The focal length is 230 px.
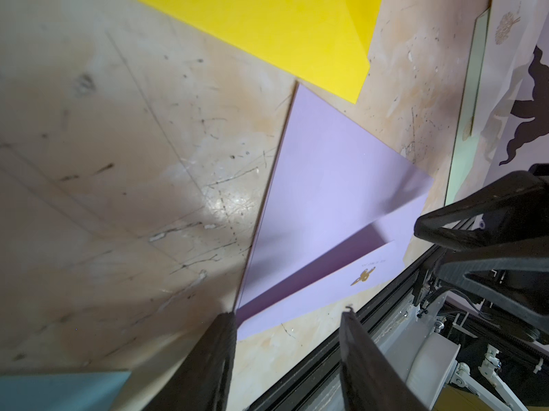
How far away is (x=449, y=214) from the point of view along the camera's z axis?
0.530 ft

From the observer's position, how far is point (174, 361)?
93 millimetres

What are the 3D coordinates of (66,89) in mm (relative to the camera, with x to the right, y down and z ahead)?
(-43, -23, 49)

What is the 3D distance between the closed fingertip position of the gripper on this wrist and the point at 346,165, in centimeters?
8.2

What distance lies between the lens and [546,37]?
452 millimetres

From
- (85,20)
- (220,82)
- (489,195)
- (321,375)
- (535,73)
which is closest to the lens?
(85,20)

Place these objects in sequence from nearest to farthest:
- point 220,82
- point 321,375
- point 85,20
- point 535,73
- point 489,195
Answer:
1. point 85,20
2. point 220,82
3. point 489,195
4. point 321,375
5. point 535,73

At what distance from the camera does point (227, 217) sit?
0.086 metres

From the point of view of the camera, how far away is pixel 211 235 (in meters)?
0.084

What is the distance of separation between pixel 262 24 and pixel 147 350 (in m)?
0.107

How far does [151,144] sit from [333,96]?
3.02 inches

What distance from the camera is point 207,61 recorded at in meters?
0.064

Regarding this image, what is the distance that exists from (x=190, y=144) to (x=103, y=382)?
0.075 m

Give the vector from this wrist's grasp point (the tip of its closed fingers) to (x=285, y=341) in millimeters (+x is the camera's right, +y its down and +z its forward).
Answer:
(3, 31, 48)

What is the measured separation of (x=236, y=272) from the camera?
98mm

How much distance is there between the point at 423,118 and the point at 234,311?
0.187 meters

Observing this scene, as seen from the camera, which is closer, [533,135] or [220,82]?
[220,82]

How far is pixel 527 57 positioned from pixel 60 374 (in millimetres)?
706

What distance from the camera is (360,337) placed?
0.078 metres

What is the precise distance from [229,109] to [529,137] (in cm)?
74.1

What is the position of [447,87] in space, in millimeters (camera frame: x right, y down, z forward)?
(148, -95, 188)

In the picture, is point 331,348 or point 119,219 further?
point 331,348

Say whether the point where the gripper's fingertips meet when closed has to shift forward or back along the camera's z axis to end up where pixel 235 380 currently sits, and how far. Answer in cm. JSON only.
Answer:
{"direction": "forward", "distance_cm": 2.7}

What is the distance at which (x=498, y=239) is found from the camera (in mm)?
169

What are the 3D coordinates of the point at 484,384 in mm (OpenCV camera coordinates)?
(905, 724, 984)

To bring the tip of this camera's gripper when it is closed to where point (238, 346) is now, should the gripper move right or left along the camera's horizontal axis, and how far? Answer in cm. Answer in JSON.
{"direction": "left", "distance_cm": 2.1}

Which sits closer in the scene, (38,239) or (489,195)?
(38,239)
